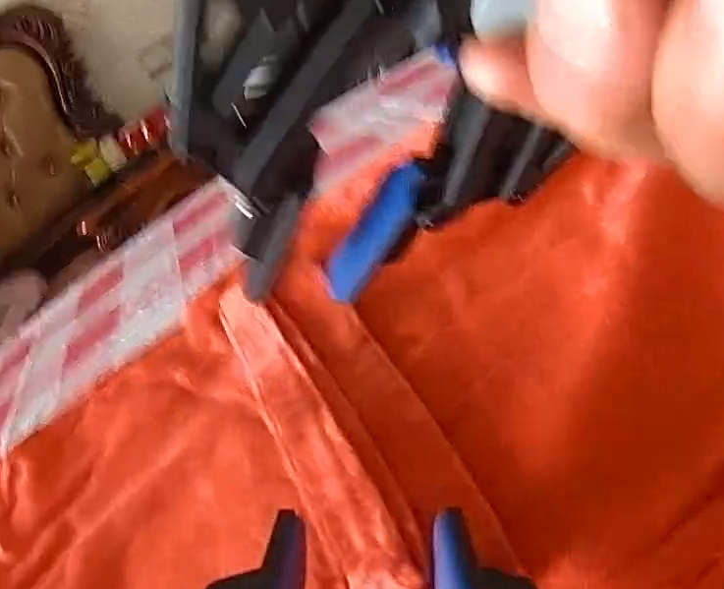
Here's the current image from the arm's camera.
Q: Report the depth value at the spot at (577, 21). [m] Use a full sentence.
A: In camera coordinates, the spot at (577, 21) has a depth of 0.055m.
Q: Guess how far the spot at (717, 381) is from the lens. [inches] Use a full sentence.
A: The spot at (717, 381) lies at roughly 5.4in from the camera.
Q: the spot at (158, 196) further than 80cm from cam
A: yes
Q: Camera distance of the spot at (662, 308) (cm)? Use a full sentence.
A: The distance between the lens and the spot at (662, 308) is 16.2cm.
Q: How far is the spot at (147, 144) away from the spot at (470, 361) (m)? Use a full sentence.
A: The 3D distance between the spot at (147, 144) and the spot at (470, 361) comes to 1.295m.
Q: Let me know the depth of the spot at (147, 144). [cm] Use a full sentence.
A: The spot at (147, 144) has a depth from the camera of 130.9cm.
